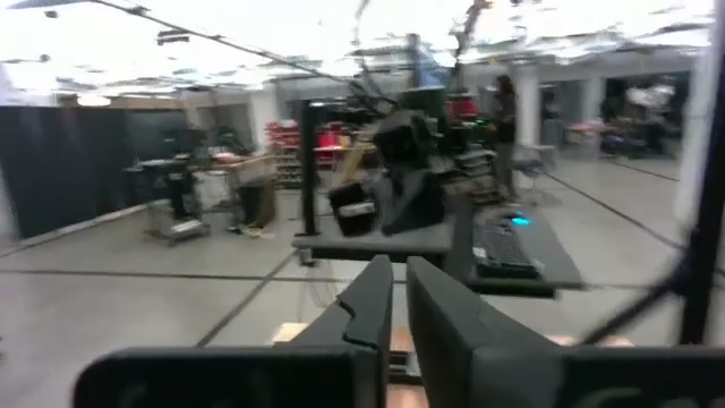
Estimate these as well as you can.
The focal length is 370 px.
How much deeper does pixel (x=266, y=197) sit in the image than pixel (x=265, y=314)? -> 1.9 m.
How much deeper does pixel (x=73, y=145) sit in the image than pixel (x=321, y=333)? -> 4.5 m.
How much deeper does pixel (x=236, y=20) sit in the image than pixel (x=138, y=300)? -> 1.8 m.
